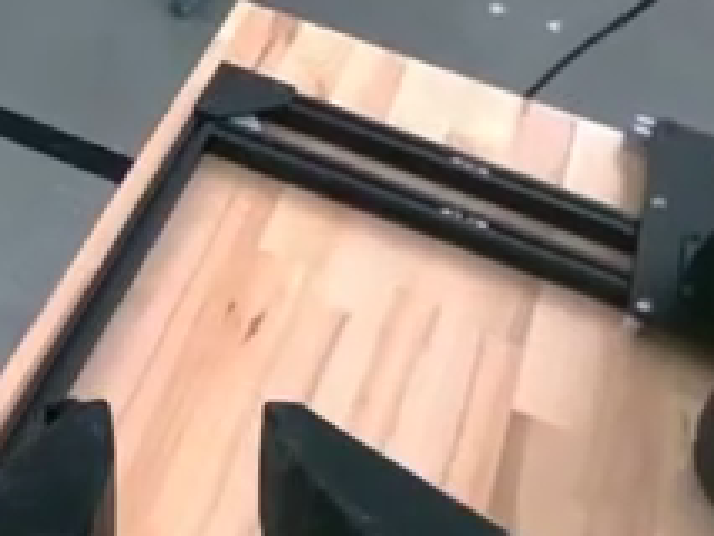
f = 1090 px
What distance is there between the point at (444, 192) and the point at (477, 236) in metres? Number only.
0.045
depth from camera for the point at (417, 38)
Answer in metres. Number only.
2.436
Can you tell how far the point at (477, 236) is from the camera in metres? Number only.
0.791
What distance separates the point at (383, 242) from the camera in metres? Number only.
0.781
